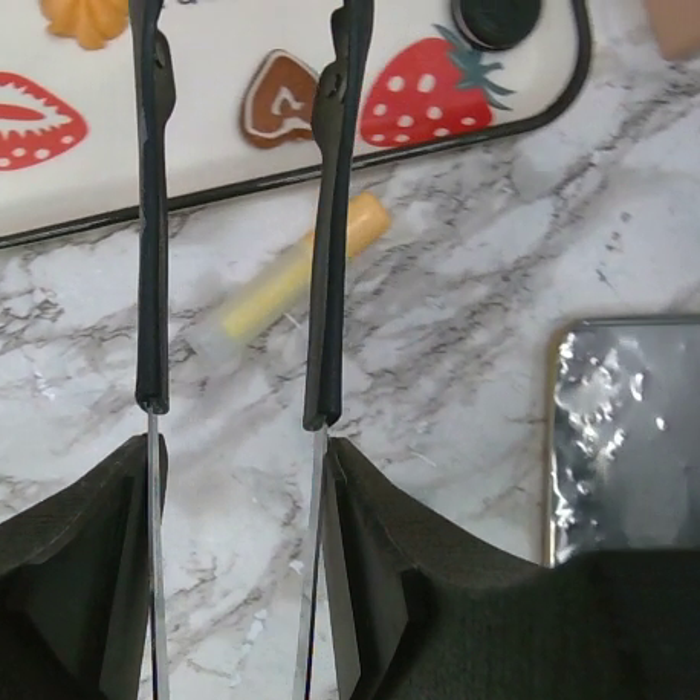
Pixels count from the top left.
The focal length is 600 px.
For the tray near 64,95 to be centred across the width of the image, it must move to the right.
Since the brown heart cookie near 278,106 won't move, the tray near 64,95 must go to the right in the image to meet it.
